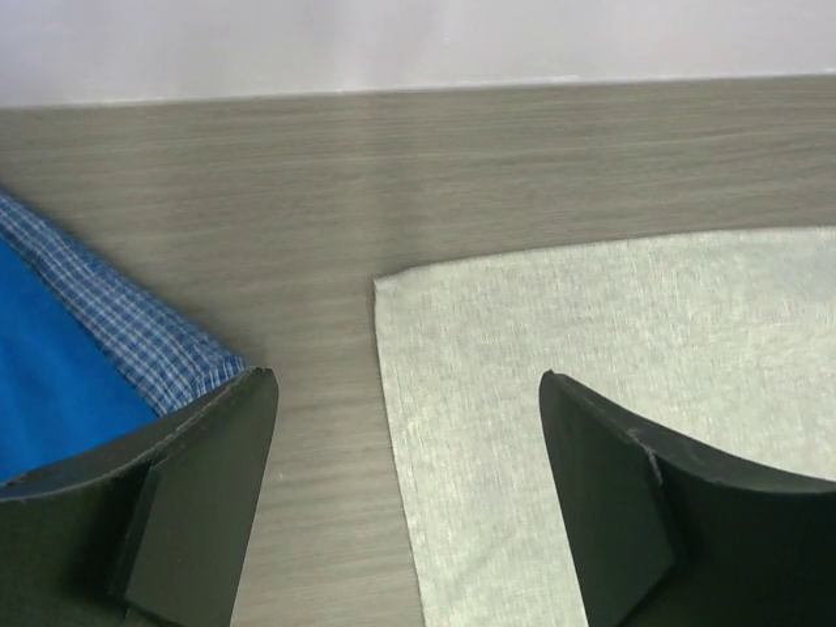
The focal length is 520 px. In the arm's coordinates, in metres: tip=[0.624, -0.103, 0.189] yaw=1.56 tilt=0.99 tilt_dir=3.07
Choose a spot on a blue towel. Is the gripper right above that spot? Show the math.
Blue towel: pixel (65, 399)
Going straight down, the gripper lands at: (383, 377)
Gap right in the image ≈ -0.158 m
Gap up in the image ≈ -0.012 m
Image right, in the arm's axes = (cos(yaw), sin(yaw)) = (cos(1.56), sin(1.56)) = (0.011, 1.000)
Image up, in the arm's axes = (-sin(yaw), cos(yaw)) = (-1.000, 0.011)
Move = gap right × image right + gap up × image up = -0.158 × (0.011, 1.000) + (-0.012) × (-1.000, 0.011) = (0.010, -0.158) m
Target = tip + move = (0.624, -0.103) + (0.010, -0.158) = (0.634, -0.261) m
Distance to move = √(0.010² + (-0.158)²) = 0.158 m
Lined up (within 0.02 m)? 0.158 ≥ 0.02, so no
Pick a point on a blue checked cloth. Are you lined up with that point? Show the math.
Blue checked cloth: pixel (170, 359)
Going straight down, the gripper lands at: (383, 377)
Gap right in the image ≈ -0.110 m
Gap up in the image ≈ 0.009 m
Image right, in the arm's axes = (cos(yaw), sin(yaw)) = (cos(1.56), sin(1.56)) = (0.011, 1.000)
Image up, in the arm's axes = (-sin(yaw), cos(yaw)) = (-1.000, 0.011)
Move = gap right × image right + gap up × image up = -0.110 × (0.011, 1.000) + 0.009 × (-1.000, 0.011) = (-0.010, -0.110) m
Target = tip + move = (0.624, -0.103) + (-0.010, -0.110) = (0.614, -0.213) m
Distance to move = √((-0.010)² + (-0.110)²) = 0.110 m
Lined up (within 0.02 m)? 0.110 ≥ 0.02, so no
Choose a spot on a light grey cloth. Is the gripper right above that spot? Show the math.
Light grey cloth: pixel (703, 332)
Going straight down, the gripper lands at: (383, 377)
Gap right in the image ≈ 0.206 m
Gap up in the image ≈ 0.028 m
Image right, in the arm's axes = (cos(yaw), sin(yaw)) = (cos(1.56), sin(1.56)) = (0.011, 1.000)
Image up, in the arm's axes = (-sin(yaw), cos(yaw)) = (-1.000, 0.011)
Move = gap right × image right + gap up × image up = 0.206 × (0.011, 1.000) + 0.028 × (-1.000, 0.011) = (-0.026, 0.206) m
Target = tip + move = (0.624, -0.103) + (-0.026, 0.206) = (0.598, 0.103) m
Distance to move = √((-0.026)² + 0.206²) = 0.208 m
Lined up (within 0.02 m)? 0.208 ≥ 0.02, so no
